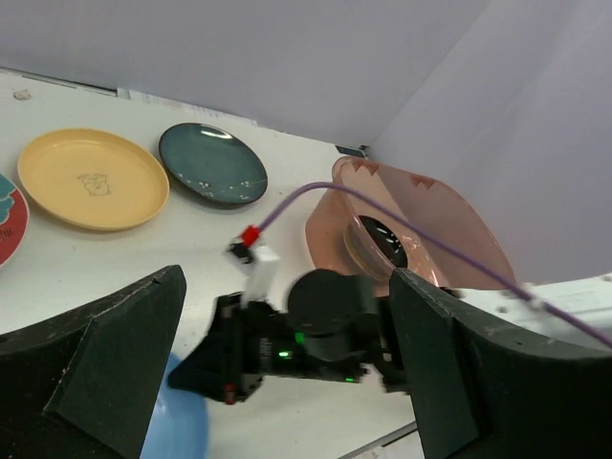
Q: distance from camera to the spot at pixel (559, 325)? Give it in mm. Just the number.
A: 301
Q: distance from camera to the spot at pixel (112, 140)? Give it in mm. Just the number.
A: 611
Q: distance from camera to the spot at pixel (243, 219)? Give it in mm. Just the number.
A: 682
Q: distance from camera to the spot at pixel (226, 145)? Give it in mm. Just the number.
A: 766
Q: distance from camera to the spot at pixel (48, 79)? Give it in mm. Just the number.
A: 679
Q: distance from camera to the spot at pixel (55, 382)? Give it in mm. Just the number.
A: 74
